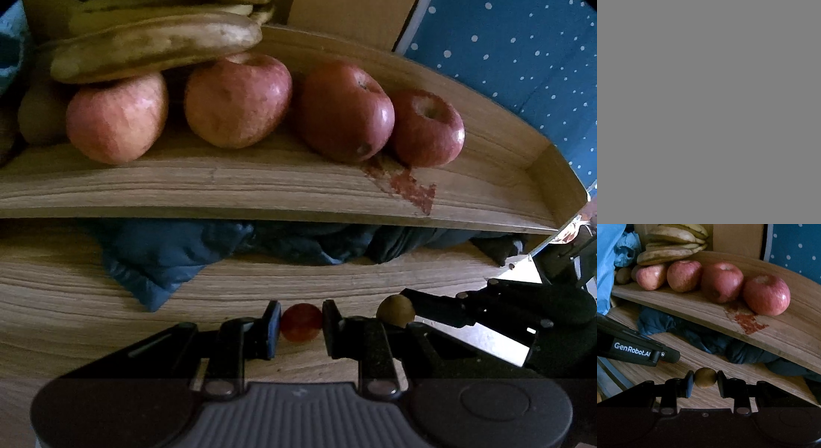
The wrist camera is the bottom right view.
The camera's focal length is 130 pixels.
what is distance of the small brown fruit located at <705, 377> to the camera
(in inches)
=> 5.3 inches.
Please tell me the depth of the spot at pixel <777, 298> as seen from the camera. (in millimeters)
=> 139 millimeters.
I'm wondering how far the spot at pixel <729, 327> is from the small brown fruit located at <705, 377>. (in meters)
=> 0.068 meters.
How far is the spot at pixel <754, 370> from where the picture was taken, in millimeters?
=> 190 millimeters.
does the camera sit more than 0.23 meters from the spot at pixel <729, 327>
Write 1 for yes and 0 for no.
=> 0
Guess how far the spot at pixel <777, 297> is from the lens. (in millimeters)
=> 139 millimeters.
